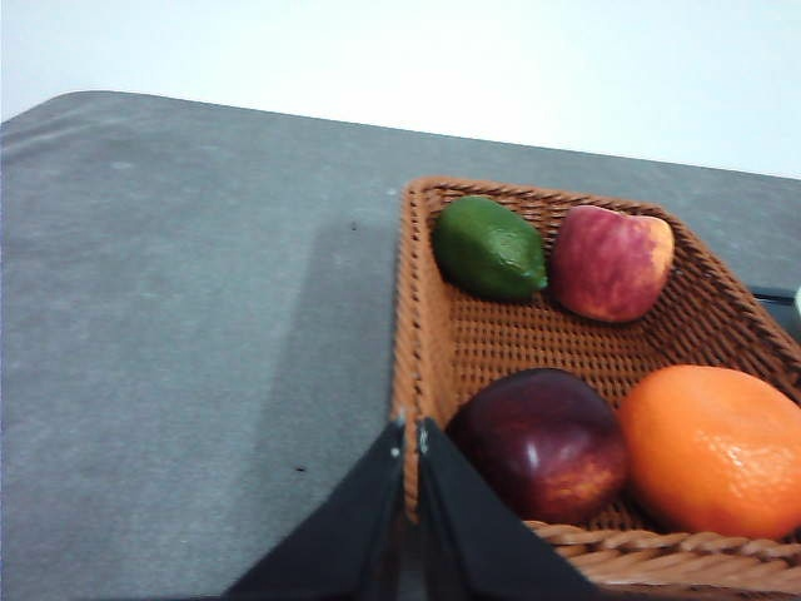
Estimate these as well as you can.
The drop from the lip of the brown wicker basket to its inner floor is 0.056 metres.
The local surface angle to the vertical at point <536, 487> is 32°.
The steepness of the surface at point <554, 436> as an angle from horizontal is 23°.
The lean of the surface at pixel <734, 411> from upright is 82°.
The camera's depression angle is 33°.
